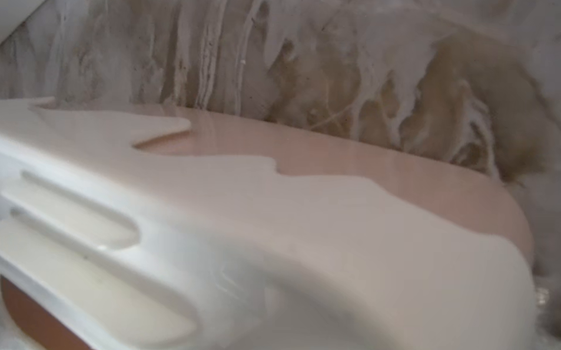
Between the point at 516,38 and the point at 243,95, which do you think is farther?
the point at 243,95

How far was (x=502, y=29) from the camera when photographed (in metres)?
0.106

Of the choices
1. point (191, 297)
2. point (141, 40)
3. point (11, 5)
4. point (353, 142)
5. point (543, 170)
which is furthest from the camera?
point (11, 5)

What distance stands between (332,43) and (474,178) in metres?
0.064

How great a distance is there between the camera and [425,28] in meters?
0.119

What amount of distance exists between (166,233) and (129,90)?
0.166 m

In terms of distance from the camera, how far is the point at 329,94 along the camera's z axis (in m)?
0.143

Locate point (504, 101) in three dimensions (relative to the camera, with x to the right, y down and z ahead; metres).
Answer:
(0.063, -0.019, 0.108)

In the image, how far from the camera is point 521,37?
10.3 centimetres

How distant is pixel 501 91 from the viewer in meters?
0.108

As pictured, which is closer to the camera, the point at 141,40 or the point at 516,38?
the point at 516,38

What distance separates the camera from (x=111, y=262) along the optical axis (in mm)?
88

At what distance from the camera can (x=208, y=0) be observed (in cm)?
17.3

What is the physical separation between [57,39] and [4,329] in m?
0.167

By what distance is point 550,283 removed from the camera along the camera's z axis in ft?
0.345

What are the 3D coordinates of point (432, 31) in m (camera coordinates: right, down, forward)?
(0.045, -0.039, 0.118)

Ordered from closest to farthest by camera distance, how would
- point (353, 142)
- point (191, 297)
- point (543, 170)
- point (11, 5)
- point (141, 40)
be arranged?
point (191, 297) < point (543, 170) < point (353, 142) < point (141, 40) < point (11, 5)

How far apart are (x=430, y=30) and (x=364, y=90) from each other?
26 mm

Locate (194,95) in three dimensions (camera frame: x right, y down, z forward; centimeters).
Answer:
(-3.7, -3.2, 18.9)

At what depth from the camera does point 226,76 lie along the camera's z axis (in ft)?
0.570

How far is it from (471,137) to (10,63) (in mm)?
310

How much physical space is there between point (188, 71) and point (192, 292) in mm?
135

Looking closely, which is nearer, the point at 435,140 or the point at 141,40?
the point at 435,140
